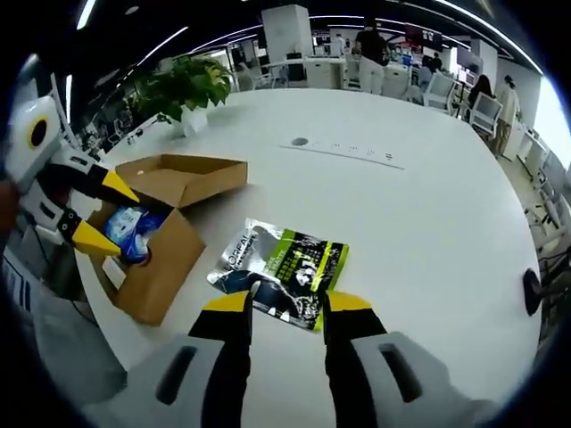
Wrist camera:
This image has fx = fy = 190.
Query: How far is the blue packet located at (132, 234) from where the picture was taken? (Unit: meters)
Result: around 0.237 m
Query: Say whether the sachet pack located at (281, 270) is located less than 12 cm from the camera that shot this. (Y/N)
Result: N
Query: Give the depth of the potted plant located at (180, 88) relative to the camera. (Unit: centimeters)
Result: around 44.0 cm
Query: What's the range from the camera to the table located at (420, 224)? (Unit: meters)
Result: around 0.244 m
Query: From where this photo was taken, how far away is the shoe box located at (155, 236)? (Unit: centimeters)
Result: around 18.4 cm
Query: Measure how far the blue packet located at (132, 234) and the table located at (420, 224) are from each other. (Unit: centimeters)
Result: around 47.4 cm
